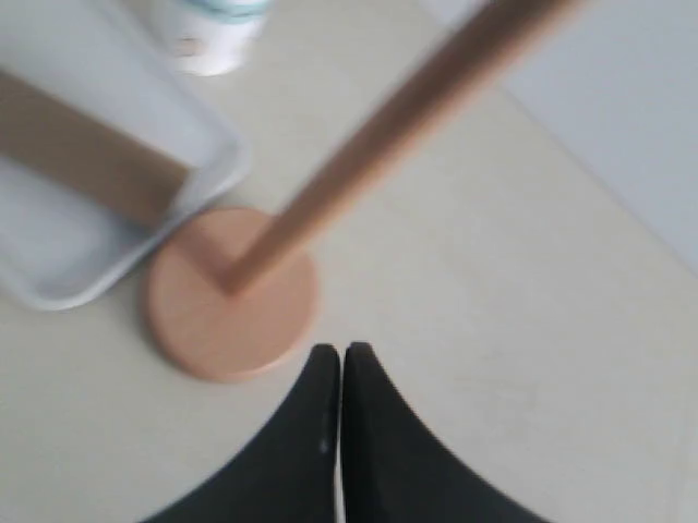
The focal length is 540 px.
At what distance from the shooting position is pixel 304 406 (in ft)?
0.29

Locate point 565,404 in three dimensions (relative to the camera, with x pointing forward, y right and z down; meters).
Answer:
(0.510, 0.205, 0.156)

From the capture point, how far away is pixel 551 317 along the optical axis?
0.55 meters

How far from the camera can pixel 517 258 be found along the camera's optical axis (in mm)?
561

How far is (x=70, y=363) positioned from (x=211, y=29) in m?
0.27

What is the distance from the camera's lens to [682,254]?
674mm

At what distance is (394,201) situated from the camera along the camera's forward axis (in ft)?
1.70

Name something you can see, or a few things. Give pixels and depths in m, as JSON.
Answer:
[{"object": "tray", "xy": [76, 262], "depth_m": 0.364}, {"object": "tube", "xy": [86, 153], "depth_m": 0.349}]

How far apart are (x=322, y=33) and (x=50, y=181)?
31.5 cm

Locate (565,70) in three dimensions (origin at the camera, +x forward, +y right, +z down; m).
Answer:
(0.598, 0.241, -0.187)

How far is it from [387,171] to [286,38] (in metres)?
0.37

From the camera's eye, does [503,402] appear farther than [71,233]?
Yes

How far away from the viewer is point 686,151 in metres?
0.59

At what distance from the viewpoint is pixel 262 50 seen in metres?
0.52

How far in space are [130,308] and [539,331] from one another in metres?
0.38

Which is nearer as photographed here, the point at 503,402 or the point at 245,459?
the point at 245,459

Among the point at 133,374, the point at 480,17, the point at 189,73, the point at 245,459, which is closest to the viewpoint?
the point at 245,459

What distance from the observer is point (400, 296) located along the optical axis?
47.5cm
